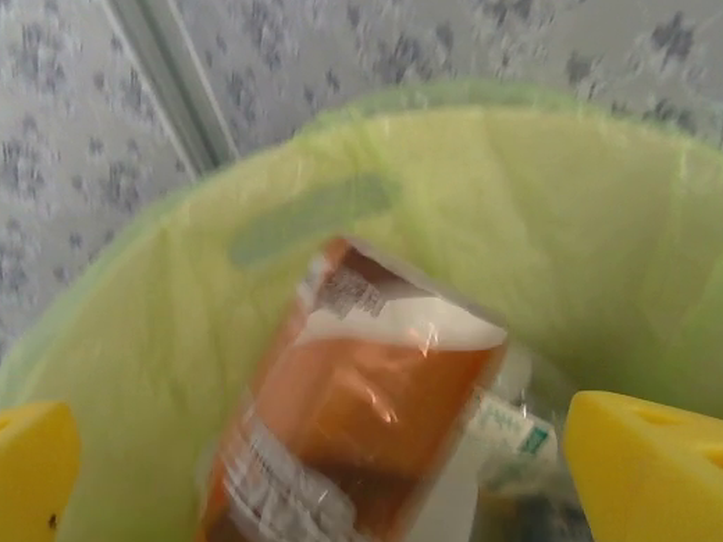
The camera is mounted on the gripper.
How far forward is the orange-labelled bottle at (355, 425), measured from the fingertips along where the gripper points in centimeters? A rough figure will do. Answer in JSON. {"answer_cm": 5}
In the gripper's frame, what is the left/right and up/down move toward the orange-labelled bottle at (355, 425) in centimeters? A rough figure will do. Answer in JSON. Count right and down as positive. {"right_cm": 1, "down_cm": 5}
